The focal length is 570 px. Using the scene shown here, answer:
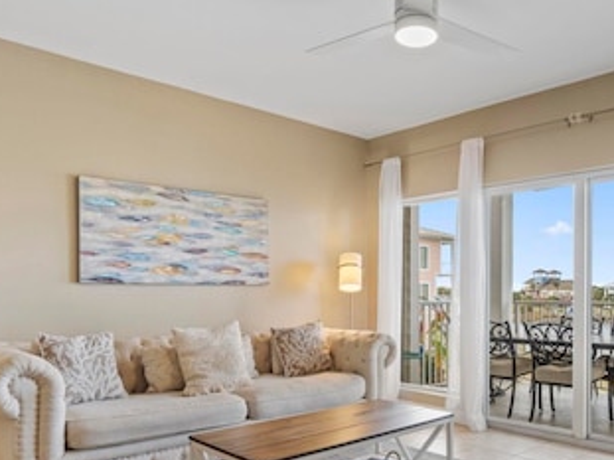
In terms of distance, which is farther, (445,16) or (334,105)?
(334,105)

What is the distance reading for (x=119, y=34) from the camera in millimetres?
3999

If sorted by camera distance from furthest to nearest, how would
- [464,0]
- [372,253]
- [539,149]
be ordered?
[372,253] → [539,149] → [464,0]

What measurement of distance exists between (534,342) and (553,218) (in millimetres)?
1078

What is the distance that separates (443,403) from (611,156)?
2.68 metres

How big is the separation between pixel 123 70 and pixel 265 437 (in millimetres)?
3052

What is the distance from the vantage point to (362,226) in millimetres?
6022

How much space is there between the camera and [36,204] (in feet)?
14.0

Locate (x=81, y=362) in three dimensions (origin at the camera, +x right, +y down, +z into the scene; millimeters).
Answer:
(-1324, 821, 3670)

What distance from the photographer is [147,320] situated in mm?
4562

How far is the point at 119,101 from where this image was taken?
462cm

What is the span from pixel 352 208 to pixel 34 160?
283 cm

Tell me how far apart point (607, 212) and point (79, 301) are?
3.93m

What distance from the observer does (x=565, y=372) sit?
418 cm

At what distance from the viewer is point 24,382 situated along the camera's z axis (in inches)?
121

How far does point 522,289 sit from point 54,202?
12.1 ft

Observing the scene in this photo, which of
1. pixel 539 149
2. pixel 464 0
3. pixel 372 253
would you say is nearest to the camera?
pixel 464 0

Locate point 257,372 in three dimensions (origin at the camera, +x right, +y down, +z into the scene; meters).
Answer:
(-0.38, 1.18, 4.69)

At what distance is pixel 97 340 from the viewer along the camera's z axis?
3.85 meters

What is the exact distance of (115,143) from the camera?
15.0 feet

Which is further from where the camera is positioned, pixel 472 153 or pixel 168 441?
pixel 472 153

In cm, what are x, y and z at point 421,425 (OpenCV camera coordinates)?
(62, 106, 290)

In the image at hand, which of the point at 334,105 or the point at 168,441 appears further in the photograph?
the point at 334,105
